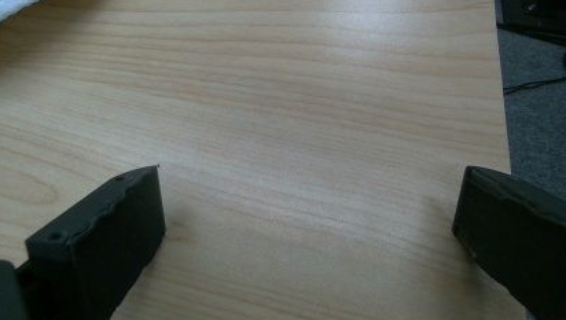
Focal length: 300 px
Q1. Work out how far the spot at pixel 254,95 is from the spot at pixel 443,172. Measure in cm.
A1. I get 7.6 cm.

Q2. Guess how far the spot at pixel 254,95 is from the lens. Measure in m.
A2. Depth: 0.121 m.

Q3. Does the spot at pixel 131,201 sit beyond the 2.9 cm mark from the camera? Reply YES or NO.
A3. YES

